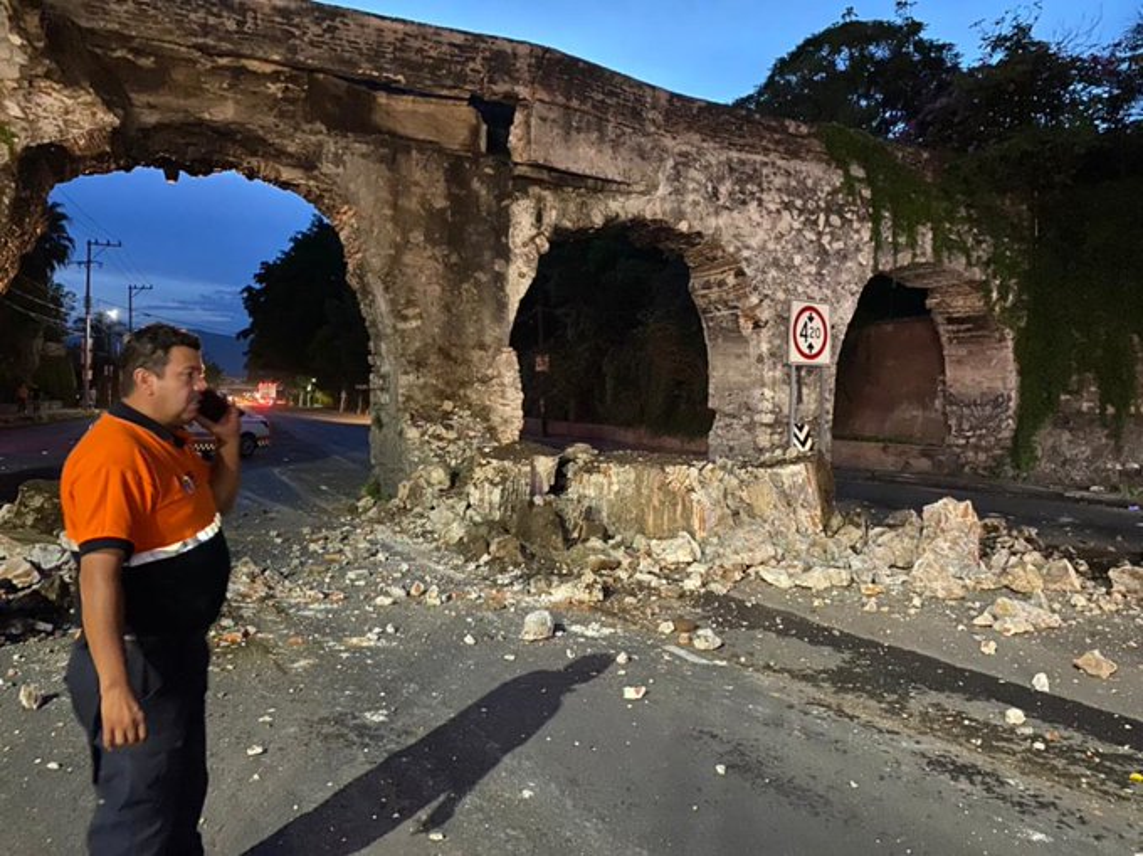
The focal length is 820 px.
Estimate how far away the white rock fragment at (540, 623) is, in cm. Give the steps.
Endpoints: (521, 625), (555, 625)
Physical size ≈ 18.4 cm
Size in the image = 555 - 521 = 34 px
Depth = focal length × physical size / size in the image = 820 × 18.4 / 34 = 443.8 cm
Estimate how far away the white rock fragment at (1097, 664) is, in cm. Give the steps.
Endpoints: (1080, 655), (1111, 677)
Physical size ≈ 18.7 cm
Size in the image = √((1111 - 1080)² + (677 - 655)²) = 38 px
Depth = focal length × physical size / size in the image = 820 × 18.7 / 38 = 403.5 cm
